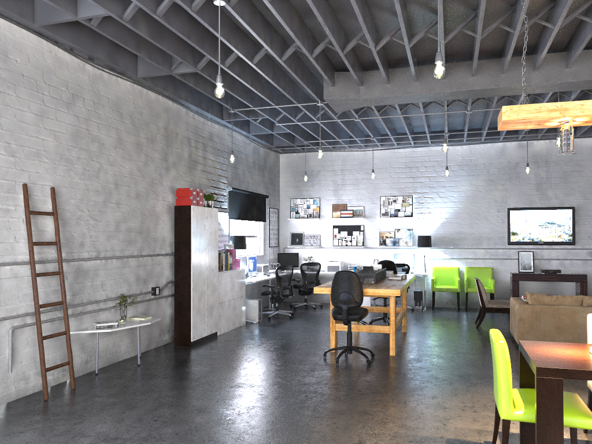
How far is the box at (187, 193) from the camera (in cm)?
759.2
